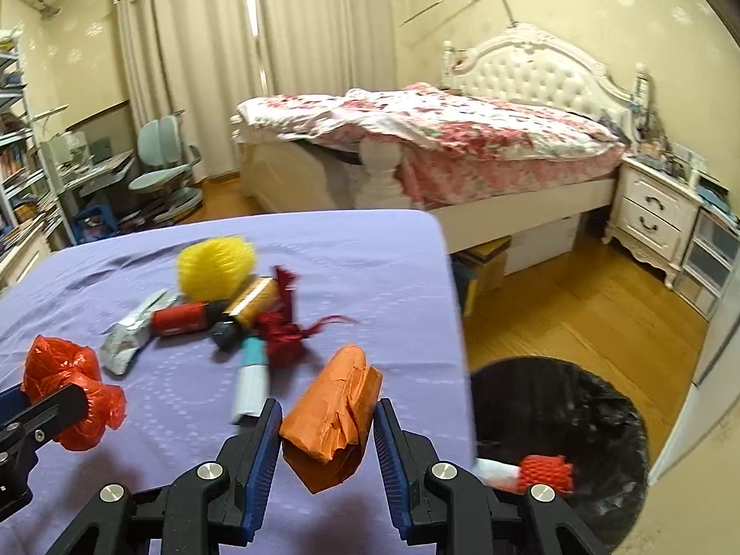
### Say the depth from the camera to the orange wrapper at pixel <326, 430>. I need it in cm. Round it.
I'd estimate 10 cm.

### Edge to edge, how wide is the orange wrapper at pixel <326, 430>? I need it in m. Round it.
About 0.03 m, judging by the image.

